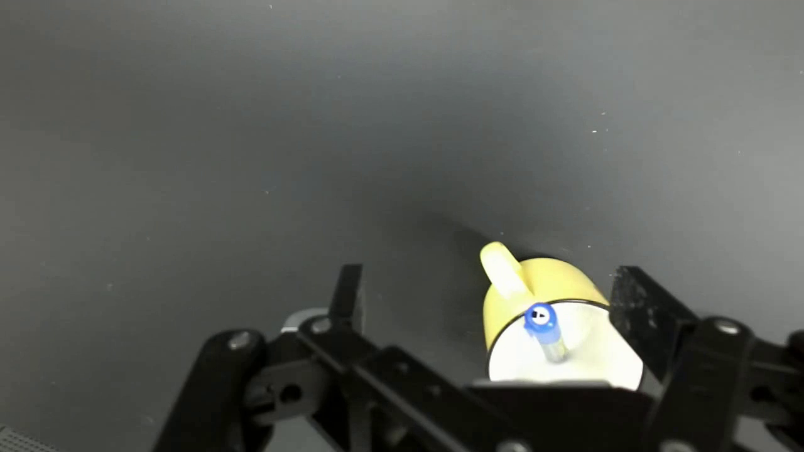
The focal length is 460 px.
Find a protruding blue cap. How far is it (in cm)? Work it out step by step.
Position in the image: (543, 328)
Opposite edges: (525, 327), (557, 320)
Size in the image = sqrt((557 - 525)^2 + (327 - 320)^2) = 33 px
True size ≈ 1.7 cm
Depth = focal length * true size / size in the image = 460 * 1.7 / 33 = 23.7 cm
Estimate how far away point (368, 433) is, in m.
0.099
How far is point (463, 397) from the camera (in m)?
0.084
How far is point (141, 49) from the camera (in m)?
0.331
